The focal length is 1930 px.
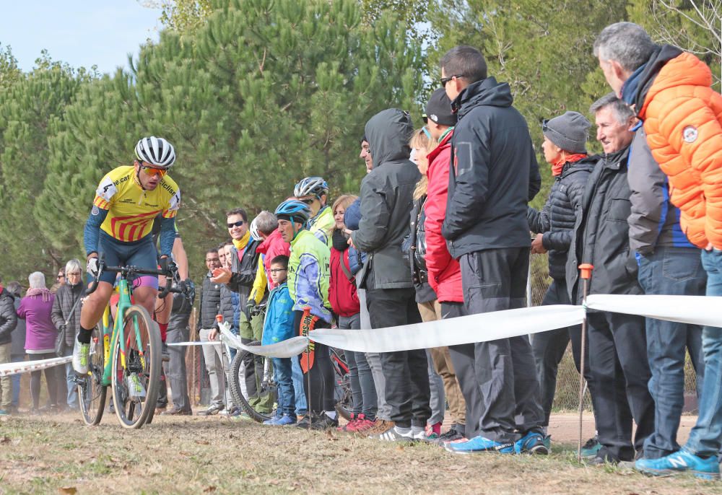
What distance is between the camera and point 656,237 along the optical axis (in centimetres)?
990

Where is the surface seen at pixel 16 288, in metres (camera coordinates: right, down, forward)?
(-6.74, 0.81, 37.81)

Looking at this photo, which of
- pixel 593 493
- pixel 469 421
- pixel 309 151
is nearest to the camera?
pixel 593 493

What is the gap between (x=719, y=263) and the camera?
9.21 meters

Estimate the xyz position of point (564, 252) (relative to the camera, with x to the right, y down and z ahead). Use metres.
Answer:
(1.41, 0.03, 13.37)

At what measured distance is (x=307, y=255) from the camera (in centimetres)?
1720

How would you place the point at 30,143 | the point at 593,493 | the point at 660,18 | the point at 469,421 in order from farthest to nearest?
1. the point at 30,143
2. the point at 660,18
3. the point at 469,421
4. the point at 593,493

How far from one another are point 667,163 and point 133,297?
839cm

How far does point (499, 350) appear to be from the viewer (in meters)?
11.4

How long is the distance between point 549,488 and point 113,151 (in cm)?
3959

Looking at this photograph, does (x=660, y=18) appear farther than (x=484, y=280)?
Yes

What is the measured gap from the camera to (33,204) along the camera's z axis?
6594cm

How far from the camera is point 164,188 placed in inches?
688

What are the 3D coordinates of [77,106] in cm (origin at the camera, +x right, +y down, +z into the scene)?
(-740, -369, 5037)

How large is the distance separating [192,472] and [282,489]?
1221 mm

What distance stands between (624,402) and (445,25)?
3834 cm

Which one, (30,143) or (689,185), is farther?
(30,143)

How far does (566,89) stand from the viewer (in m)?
39.1

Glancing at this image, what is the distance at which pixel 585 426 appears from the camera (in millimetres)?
20969

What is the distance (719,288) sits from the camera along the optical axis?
364 inches

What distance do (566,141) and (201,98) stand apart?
3219 centimetres

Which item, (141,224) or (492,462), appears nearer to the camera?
(492,462)

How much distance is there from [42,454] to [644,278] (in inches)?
153
